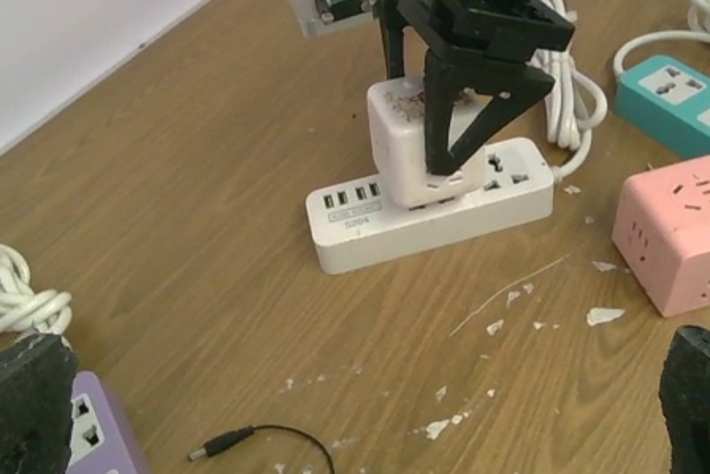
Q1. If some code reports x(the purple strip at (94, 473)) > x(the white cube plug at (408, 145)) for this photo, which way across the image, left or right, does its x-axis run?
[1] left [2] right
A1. 1

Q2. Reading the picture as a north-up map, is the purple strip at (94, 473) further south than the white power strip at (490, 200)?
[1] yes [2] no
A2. 1

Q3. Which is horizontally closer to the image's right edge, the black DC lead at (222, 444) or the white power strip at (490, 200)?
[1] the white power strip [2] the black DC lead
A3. 1

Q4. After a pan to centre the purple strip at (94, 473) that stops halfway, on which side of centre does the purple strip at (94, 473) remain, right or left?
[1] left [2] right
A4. 1

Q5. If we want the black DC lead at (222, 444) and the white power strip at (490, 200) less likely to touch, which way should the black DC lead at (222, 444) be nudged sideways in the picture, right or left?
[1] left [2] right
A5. 1

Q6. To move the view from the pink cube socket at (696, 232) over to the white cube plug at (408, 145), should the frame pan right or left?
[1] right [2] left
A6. 2

